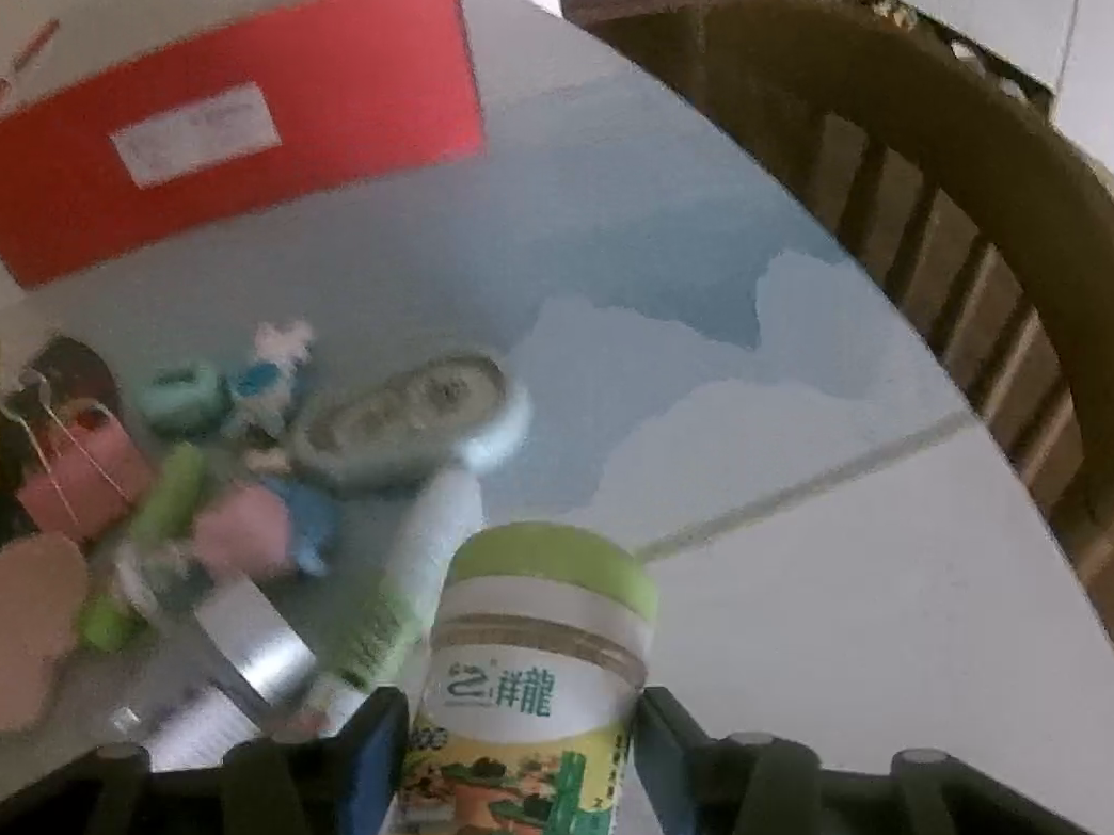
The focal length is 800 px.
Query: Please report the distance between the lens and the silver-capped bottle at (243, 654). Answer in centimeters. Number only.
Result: 19.7
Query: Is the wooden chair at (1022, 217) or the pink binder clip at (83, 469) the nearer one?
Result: pink binder clip
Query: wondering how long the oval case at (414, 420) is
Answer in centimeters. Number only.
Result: 8.4
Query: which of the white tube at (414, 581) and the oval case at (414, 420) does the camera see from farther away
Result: oval case
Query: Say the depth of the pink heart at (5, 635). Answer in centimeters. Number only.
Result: 22.9
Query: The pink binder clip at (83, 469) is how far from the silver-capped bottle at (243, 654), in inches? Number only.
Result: 5.0
